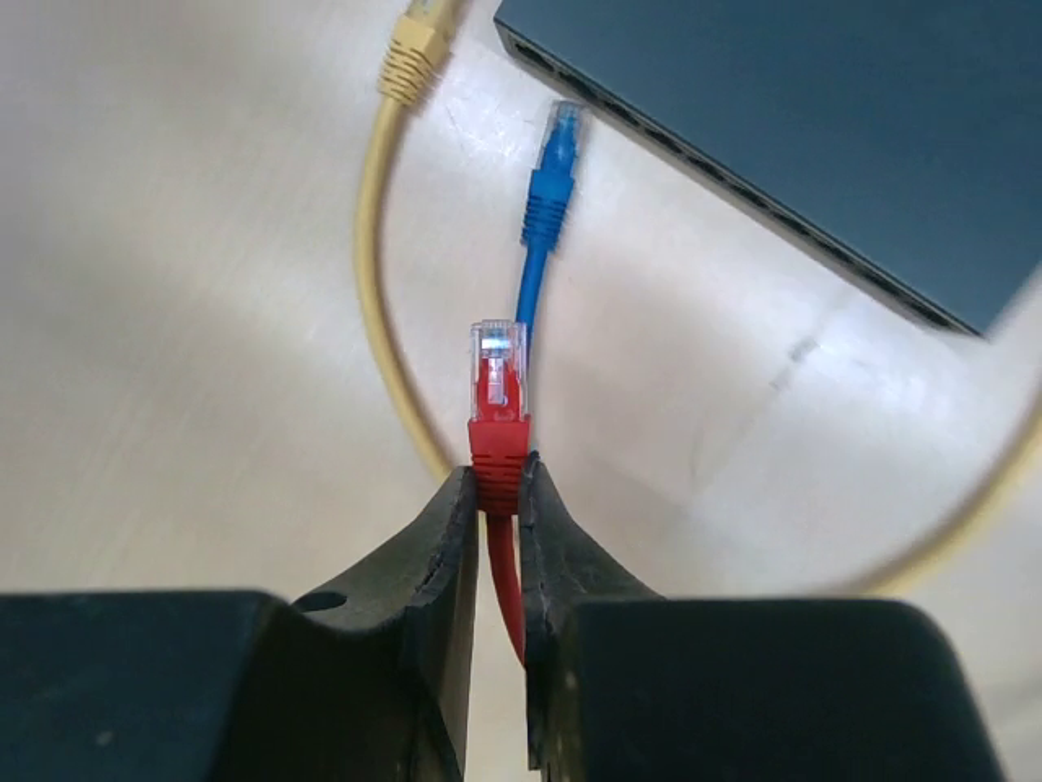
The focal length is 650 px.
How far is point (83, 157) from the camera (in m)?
0.210
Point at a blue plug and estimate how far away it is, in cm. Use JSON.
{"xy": [557, 155], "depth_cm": 19.0}
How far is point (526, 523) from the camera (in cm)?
10.5
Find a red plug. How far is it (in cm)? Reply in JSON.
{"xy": [500, 393], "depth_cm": 14.0}
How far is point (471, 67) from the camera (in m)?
0.194
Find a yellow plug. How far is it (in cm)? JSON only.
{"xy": [415, 49], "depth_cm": 18.9}
